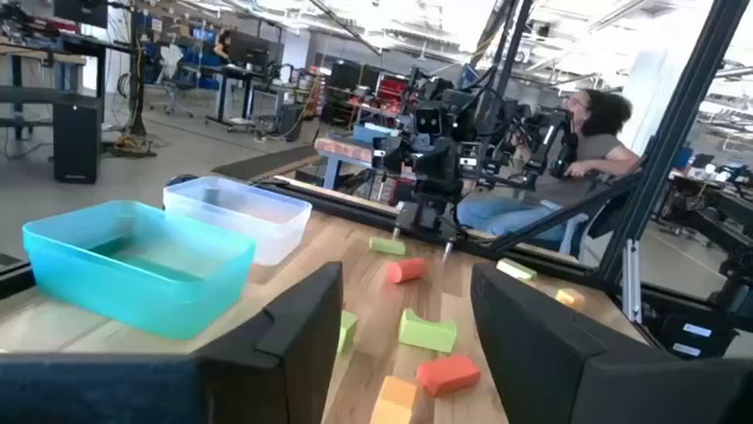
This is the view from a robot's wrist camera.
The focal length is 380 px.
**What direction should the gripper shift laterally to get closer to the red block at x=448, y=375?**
right

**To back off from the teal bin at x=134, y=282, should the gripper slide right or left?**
right

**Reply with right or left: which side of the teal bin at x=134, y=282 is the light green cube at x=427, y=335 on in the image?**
right

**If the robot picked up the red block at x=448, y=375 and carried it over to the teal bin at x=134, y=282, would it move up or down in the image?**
up

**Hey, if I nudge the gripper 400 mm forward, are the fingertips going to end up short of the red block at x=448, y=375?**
no

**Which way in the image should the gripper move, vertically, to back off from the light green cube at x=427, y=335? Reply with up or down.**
up

